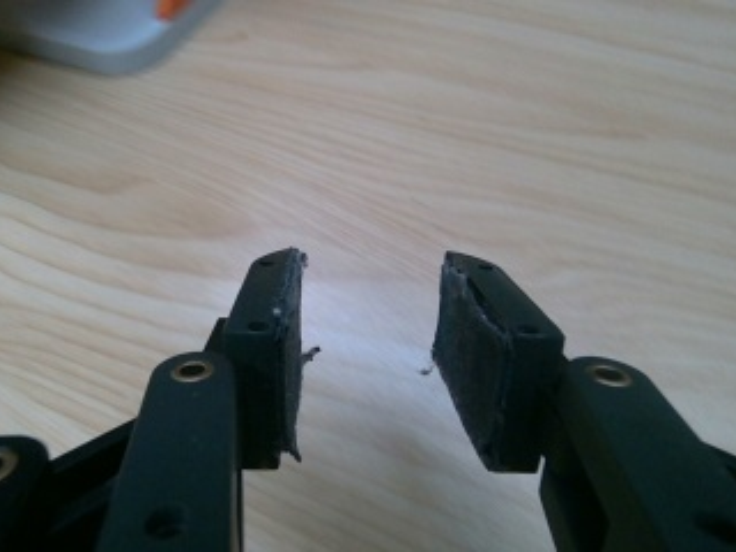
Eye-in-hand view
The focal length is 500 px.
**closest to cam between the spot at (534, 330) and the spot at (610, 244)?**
the spot at (534, 330)

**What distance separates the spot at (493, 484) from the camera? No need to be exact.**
about 13 cm

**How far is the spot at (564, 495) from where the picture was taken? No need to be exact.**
about 7 cm

